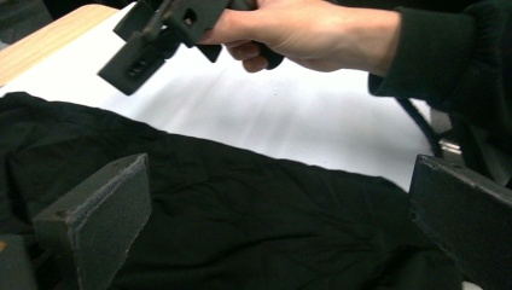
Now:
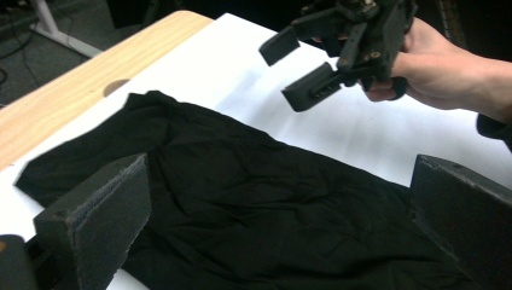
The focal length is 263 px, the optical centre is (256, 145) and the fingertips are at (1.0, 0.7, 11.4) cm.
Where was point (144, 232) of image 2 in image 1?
out of view
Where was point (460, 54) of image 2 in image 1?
[312, 6]
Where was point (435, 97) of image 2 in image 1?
[306, 59]
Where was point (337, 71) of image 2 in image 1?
[145, 42]
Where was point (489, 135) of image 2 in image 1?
[376, 94]
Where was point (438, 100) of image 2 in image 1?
[315, 62]
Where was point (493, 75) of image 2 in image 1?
[354, 26]
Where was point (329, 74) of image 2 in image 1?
[138, 47]
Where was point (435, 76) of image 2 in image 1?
[282, 34]
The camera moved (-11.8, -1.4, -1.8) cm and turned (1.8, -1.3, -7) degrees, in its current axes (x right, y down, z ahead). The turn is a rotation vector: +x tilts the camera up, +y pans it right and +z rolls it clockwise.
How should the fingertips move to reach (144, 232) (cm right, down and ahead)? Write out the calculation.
Same point in image 1: out of view, so can't triangulate
Estimated depth ≈ 21.1 cm
Right of the camera = (x − centre x) × depth / focal length = (144 − 256) × 21.1 / 263 = -9.0 cm
Down from the camera = (y − centre y) × depth / focal length = (232 − 145) × 21.1 / 263 = 7.0 cm
Offset = (right, down, depth) − fingertips = (-9.0, 7.0, 21.1) − (1.0, 0.7, 11.4) = (-10.0, 6.3, 9.7) cm
If I closed now, would that point be between the fingertips? no
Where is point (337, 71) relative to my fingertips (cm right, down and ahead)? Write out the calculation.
Same point in image 1: (145, 42)
Lens distortion: small
With the camera's turn undone = (145, 42) rotated by (-1.8, 1.3, 7) degrees = (166, 40)
Parallax in x = 166 − 337 = -171 px
Pixels from centre = 166 − 256 = -90 px
Depth = (focal length × move right − pixels from centre × move ahead) / parallax = (263 × (-11.8) − (-90) × (-1.8)) / (-171) = (-3103.4 − 162) / (-171) = -3265.4 / (-171) = 19.1 cm
Right of the camera = (x − centre x) × depth / focal length = (337 − 256) × 19.1 / 263 = 5.9 cm
Down from the camera = (y − centre y) × depth / focal length = (71 − 145) × 19.1 / 263 = -5.4 cm
Offset = (right, down, depth) − fingertips = (5.9, -5.4, 19.1) − (1.0, 0.7, 11.4) = (4.9, -6.1, 7.7) cm
If I closed now, would that point be between the fingertips? no
